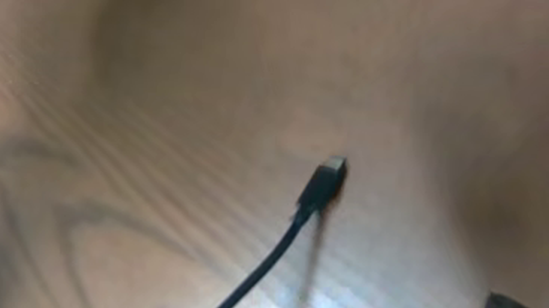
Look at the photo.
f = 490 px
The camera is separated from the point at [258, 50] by 260 mm.
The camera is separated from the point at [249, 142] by 251 mm.
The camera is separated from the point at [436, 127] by 214 mm.
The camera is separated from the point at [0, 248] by 313 mm.
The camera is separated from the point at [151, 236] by 264 mm.
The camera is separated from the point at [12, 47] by 350 mm.
